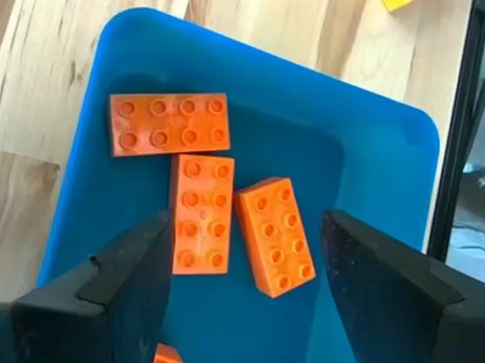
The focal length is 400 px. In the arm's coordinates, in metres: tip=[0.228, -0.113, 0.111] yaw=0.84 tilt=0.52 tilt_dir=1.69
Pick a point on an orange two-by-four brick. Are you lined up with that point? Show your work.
Orange two-by-four brick: at (162, 123)
Where the gripper would land: (158, 200)
Error right in the picture ≈ -0.003 m
Error up in the picture ≈ 0.042 m
Picture right, in the arm's axes = (cos(yaw), sin(yaw)) = (cos(0.84), sin(0.84)) = (0.667, 0.745)
Picture up, in the arm's axes = (-sin(yaw), cos(yaw)) = (-0.745, 0.667)
Move = error right × picture right + error up × picture up = -0.003 × (0.667, 0.745) + 0.042 × (-0.745, 0.667) = (-0.033, 0.026) m
New position = tip + move = (0.228, -0.113) + (-0.033, 0.026) = (0.195, -0.087) m
Distance to move = √((-0.033)² + 0.026²) = 0.042 m
Lined up (within 0.02 m)? 0.042 ≥ 0.02, so no
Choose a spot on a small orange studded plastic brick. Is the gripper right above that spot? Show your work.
Small orange studded plastic brick: at (204, 173)
Where the gripper would land: (158, 200)
Error right in the picture ≈ 0.021 m
Error up in the picture ≈ 0.016 m
Picture right, in the arm's axes = (cos(yaw), sin(yaw)) = (cos(0.84), sin(0.84)) = (0.667, 0.745)
Picture up, in the arm's axes = (-sin(yaw), cos(yaw)) = (-0.745, 0.667)
Move = error right × picture right + error up × picture up = 0.021 × (0.667, 0.745) + 0.016 × (-0.745, 0.667) = (0.002, 0.026) m
New position = tip + move = (0.228, -0.113) + (0.002, 0.026) = (0.230, -0.087) m
Distance to move = √(0.002² + 0.026²) = 0.026 m
Lined up (within 0.02 m)? 0.026 ≥ 0.02, so no
